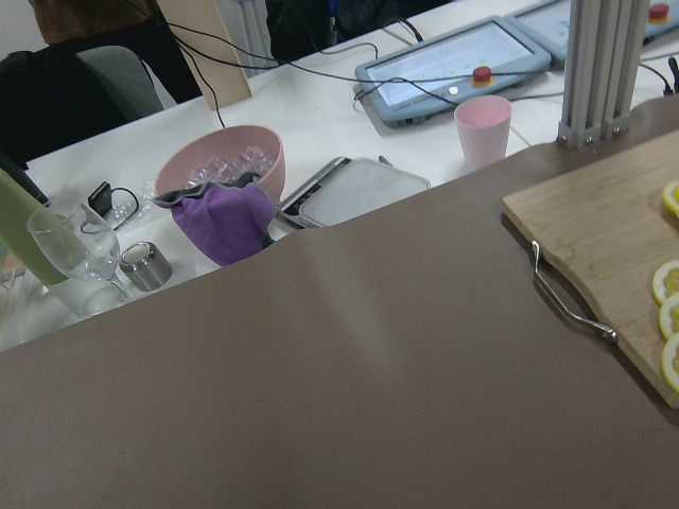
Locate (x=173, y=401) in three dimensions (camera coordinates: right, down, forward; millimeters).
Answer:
(-152, 132, 451)

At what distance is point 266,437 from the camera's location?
1.330 ft

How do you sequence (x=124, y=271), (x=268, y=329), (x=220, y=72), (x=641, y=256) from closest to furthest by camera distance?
(x=641, y=256), (x=268, y=329), (x=124, y=271), (x=220, y=72)

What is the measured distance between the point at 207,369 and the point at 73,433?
13.4cm

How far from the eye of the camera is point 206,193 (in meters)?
0.665

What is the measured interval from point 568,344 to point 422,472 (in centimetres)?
15.4

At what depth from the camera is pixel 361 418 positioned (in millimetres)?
396

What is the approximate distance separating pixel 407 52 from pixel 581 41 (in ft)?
1.752

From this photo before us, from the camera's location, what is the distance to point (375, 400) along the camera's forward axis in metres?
0.404

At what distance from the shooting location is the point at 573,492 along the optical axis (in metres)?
0.324

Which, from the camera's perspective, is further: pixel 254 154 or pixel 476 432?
pixel 254 154

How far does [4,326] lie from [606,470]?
79.7 cm

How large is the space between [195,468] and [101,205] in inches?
22.71

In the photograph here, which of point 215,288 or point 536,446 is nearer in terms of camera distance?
point 536,446

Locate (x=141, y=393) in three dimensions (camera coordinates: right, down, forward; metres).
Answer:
(-0.187, 0.129, 0.466)

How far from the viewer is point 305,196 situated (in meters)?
0.728

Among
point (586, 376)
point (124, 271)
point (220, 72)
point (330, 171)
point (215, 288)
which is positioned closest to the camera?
point (586, 376)

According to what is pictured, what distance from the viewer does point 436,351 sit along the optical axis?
0.419 m

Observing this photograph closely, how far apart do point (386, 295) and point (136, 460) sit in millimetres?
263

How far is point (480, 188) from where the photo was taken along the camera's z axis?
534 mm

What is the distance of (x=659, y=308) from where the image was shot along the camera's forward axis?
1.228 feet

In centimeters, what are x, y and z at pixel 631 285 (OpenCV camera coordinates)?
(23.3, 2.3, 39.3)

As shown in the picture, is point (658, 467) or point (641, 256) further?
point (641, 256)
